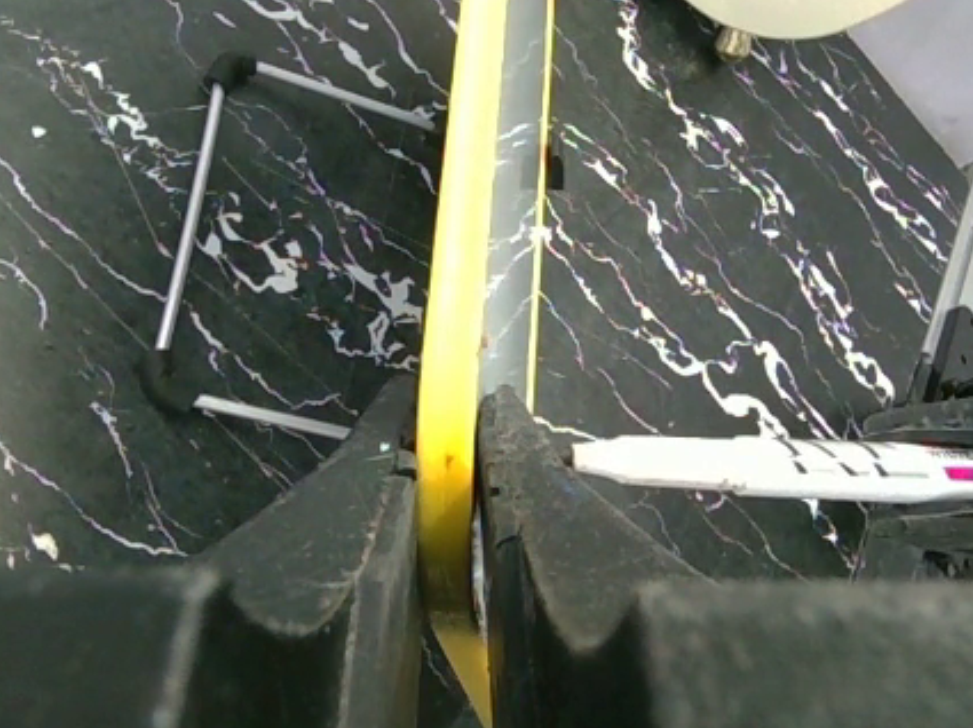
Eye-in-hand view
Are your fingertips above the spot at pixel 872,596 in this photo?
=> yes
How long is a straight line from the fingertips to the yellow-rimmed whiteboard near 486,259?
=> approx. 3.3 centimeters
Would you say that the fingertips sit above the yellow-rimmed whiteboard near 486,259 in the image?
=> no
